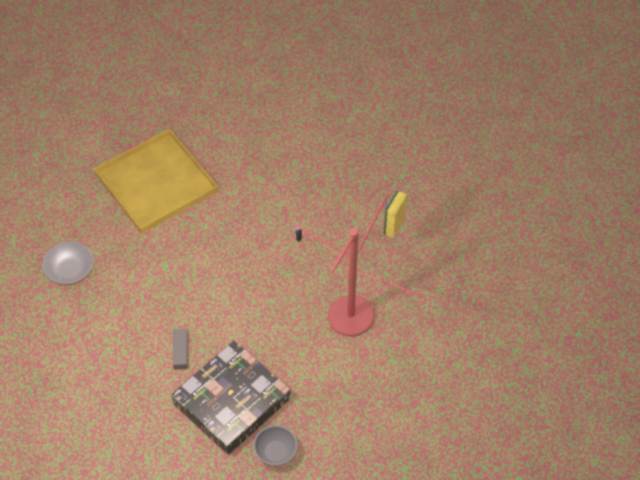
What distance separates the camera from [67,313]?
2.949 m

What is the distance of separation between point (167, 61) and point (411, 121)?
69.3cm

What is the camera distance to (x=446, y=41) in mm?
3454

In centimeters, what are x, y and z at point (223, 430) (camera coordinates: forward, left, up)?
(271.9, 21.1, -41.6)

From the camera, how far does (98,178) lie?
317.9 centimetres

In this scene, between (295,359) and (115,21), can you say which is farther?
(115,21)

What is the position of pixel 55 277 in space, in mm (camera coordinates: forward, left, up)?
(2996, 636, -90)

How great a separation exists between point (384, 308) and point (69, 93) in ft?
3.505

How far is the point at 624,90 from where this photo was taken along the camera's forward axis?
10.991 feet

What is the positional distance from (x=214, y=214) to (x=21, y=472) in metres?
0.796

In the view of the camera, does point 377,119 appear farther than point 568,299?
Yes

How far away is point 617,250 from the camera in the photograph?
10.013 feet

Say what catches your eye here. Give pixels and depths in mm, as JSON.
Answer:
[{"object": "tray", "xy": [155, 180], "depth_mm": 3173}]

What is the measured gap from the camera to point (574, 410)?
2.803 m

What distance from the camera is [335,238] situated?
3073 millimetres

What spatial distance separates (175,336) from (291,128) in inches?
27.45

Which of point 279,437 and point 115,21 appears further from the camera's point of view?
point 115,21

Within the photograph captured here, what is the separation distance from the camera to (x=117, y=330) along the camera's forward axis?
2.923 m
